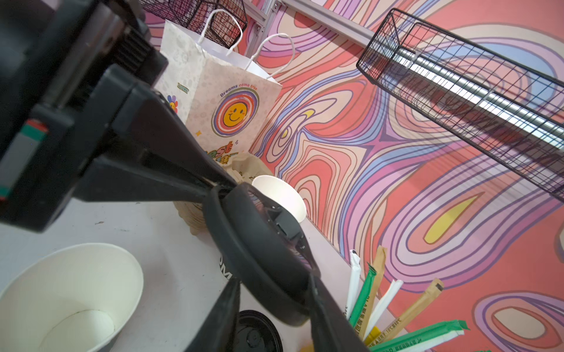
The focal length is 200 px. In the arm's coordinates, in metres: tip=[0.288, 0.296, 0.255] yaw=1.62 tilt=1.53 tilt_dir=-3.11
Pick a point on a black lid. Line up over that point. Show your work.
Black lid: pixel (253, 231)
Where the gripper would land: (273, 287)
Error right in the image ≈ -0.022 m
Error up in the image ≈ 0.008 m
Image right, in the arm's axes = (cos(yaw), sin(yaw)) = (cos(1.62), sin(1.62)) = (-0.049, 0.999)
Image up, in the arm's axes = (-sin(yaw), cos(yaw)) = (-0.999, -0.049)
Move = error right × image right + error up × image up = -0.022 × (-0.049, 0.999) + 0.008 × (-0.999, -0.049) = (-0.007, -0.022) m
Goal = tip + move = (0.288, 0.296) + (-0.007, -0.022) = (0.281, 0.274) m
Distance to move = √((-0.007)² + (-0.022)²) = 0.023 m
Lined up to begin with (within 0.02 m)? 0.023 ≥ 0.02, so no
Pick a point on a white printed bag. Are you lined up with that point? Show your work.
White printed bag: pixel (220, 100)
Where the gripper would land: (273, 287)
Error right in the image ≈ -0.100 m
Error up in the image ≈ 0.321 m
Image right, in the arm's axes = (cos(yaw), sin(yaw)) = (cos(1.62), sin(1.62)) = (-0.049, 0.999)
Image up, in the arm's axes = (-sin(yaw), cos(yaw)) = (-0.999, -0.049)
Move = error right × image right + error up × image up = -0.100 × (-0.049, 0.999) + 0.321 × (-0.999, -0.049) = (-0.316, -0.116) m
Goal = tip + move = (0.288, 0.296) + (-0.316, -0.116) = (-0.028, 0.180) m
Distance to move = √((-0.316)² + (-0.116)²) = 0.337 m
Lined up (within 0.02 m)? 0.337 ≥ 0.02, so no
